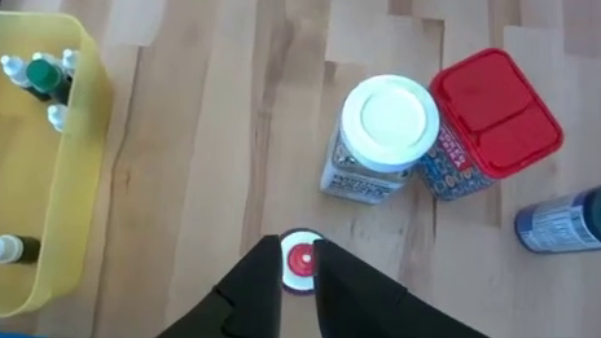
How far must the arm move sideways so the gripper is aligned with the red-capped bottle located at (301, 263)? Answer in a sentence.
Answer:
Relative to the jaws, the side-to-side position of the red-capped bottle located at (301, 263) is 0.008 m right.
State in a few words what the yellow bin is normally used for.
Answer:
Holding and organizing small items.
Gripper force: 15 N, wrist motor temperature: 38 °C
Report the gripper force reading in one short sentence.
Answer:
The gripper force is 15 N.
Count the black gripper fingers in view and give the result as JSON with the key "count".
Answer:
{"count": 2}
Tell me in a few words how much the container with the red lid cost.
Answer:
Can't tell from the photo.
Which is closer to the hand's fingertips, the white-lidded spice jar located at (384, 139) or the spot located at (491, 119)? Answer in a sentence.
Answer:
For the white-lidded spice jar located at (384, 139) versus the spot located at (491, 119), the item nearer the tool tip is the white-lidded spice jar.
